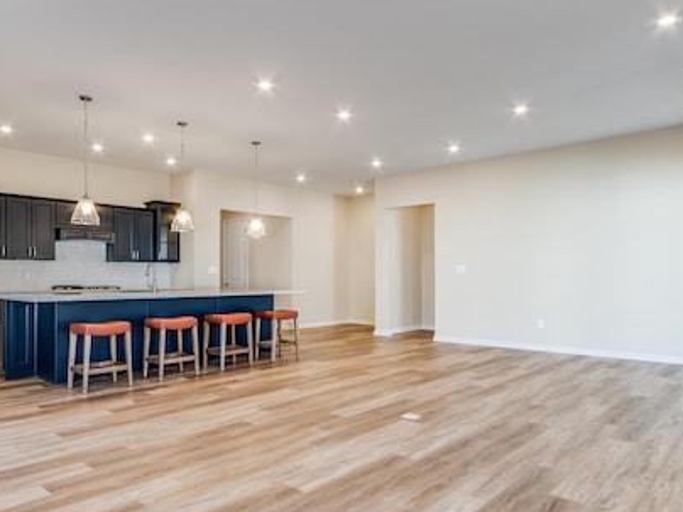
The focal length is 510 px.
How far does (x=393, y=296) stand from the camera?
937 centimetres

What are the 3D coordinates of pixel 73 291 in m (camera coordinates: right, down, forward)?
(-3.83, 0.51, 7.05)

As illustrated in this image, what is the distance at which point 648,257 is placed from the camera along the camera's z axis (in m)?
6.54

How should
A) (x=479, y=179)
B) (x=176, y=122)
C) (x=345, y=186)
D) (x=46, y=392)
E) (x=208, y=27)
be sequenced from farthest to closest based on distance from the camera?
1. (x=345, y=186)
2. (x=479, y=179)
3. (x=176, y=122)
4. (x=46, y=392)
5. (x=208, y=27)

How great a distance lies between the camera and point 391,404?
167 inches

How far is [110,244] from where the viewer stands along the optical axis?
25.4 feet

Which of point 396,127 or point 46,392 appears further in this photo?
point 396,127

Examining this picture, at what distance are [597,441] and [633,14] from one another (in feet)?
9.57

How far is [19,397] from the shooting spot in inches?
170

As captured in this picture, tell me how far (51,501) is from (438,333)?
6.78m

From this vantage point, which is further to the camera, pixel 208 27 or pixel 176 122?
pixel 176 122

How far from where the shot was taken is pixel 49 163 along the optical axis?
7.41 metres

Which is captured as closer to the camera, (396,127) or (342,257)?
(396,127)

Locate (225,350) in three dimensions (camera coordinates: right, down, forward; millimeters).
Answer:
(-1423, 1163, 6099)

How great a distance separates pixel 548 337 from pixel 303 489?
5691mm

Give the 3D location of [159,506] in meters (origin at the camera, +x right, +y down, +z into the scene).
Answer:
(-0.87, 1.20, 2.33)

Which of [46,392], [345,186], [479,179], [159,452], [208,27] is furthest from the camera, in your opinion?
[345,186]

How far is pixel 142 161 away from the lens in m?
7.77

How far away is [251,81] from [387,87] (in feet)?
4.24

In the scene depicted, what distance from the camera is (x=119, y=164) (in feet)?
26.2

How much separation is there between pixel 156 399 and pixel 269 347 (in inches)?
97.8

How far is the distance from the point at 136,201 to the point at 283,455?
6465 millimetres

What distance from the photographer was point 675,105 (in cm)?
562
